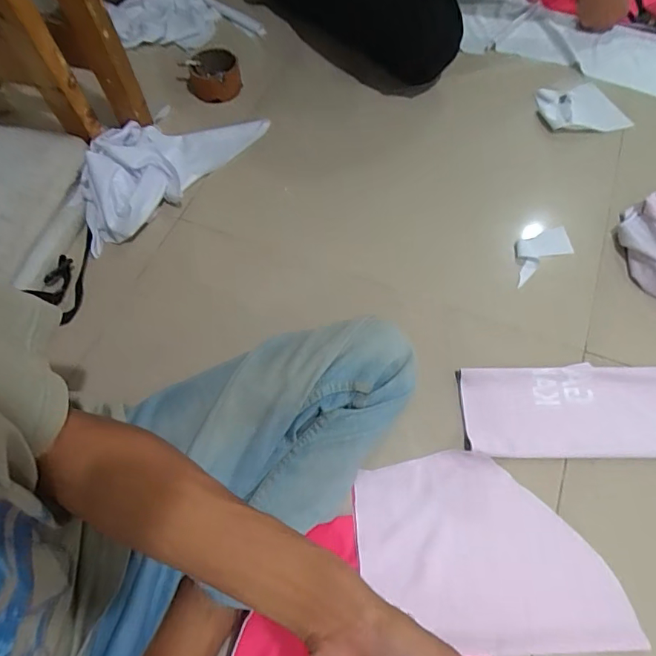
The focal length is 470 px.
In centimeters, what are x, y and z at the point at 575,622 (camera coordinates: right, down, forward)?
(24.5, 29.1, 46.4)

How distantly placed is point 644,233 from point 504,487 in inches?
16.53

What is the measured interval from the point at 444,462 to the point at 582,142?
611 mm

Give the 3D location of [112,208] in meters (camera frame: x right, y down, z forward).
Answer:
(-0.304, -0.169, 0.661)

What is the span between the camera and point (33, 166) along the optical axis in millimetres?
663

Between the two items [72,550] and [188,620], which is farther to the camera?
[188,620]

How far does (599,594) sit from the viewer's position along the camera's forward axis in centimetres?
47.7

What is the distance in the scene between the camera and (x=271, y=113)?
0.82m

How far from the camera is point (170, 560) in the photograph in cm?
32.9

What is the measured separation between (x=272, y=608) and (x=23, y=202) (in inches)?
24.45

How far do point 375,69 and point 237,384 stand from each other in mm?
628

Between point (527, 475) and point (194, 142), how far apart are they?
67.9 cm

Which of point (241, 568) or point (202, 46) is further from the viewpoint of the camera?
point (202, 46)

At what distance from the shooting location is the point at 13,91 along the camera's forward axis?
807mm

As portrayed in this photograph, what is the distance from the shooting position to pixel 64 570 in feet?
1.16

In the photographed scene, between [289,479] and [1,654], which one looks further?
[289,479]

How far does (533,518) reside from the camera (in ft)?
1.67

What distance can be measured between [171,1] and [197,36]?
0.372 feet

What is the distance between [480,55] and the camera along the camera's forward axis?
0.87 metres

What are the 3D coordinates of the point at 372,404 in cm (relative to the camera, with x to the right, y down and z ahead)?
(4.6, 7.8, 47.5)

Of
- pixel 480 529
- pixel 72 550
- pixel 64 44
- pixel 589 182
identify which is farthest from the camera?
pixel 589 182

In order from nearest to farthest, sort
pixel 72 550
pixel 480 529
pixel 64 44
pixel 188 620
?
pixel 72 550, pixel 188 620, pixel 480 529, pixel 64 44

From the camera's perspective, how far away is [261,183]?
0.80 metres
